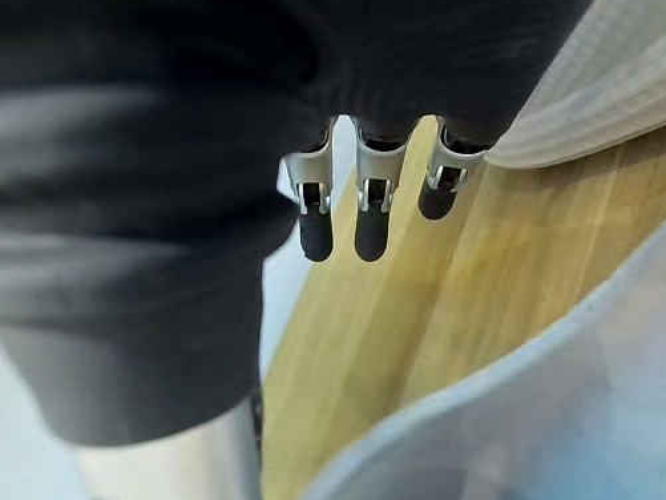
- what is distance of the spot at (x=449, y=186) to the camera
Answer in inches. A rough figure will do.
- 6 in
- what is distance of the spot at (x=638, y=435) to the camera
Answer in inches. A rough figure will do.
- 4 in
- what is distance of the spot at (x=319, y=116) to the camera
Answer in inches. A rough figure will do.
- 3 in
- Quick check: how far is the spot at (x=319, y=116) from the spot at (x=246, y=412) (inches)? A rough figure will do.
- 2 in
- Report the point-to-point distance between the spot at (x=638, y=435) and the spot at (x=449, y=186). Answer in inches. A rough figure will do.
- 4 in
